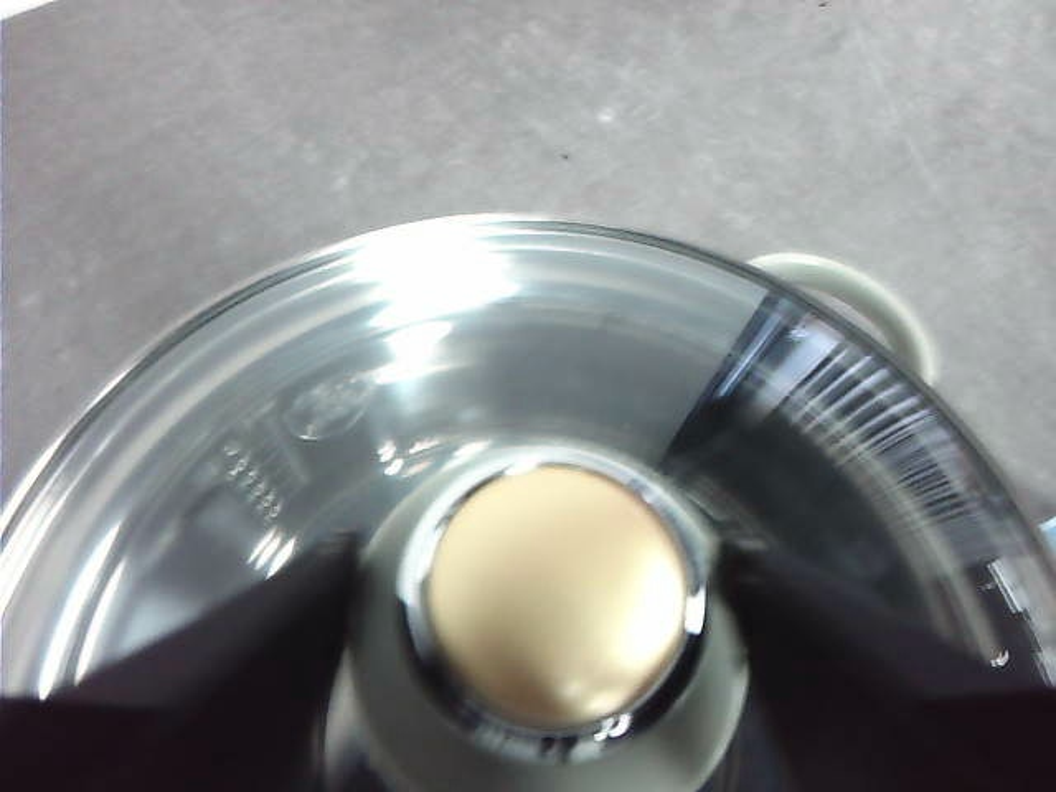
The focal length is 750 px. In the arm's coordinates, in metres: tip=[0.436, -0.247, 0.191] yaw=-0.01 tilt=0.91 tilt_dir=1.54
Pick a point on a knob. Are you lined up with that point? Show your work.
Knob: pixel (561, 596)
Where the gripper would land if it went straight down: (539, 548)
Offset right in the picture ~ 0.003 m
Offset up in the picture ~ -0.013 m
Picture right, in the arm's axes = (cos(yaw), sin(yaw)) = (cos(-0.01), sin(-0.01)) = (1.000, -0.010)
Picture up, in the arm's axes = (-sin(yaw), cos(yaw)) = (0.010, 1.000)
Move = offset right * picture right + offset up * picture up = 0.003 * (1.000, -0.010) + (-0.013) * (0.010, 1.000) = (0.003, -0.013) m
Target = tip + move = (0.436, -0.247) + (0.003, -0.013) = (0.439, -0.260) m
Distance to move = sqrt(0.003**2 + (-0.013)**2) = 0.013 m
Lined up (within 0.02 m)? 0.013 < 0.02, so yes
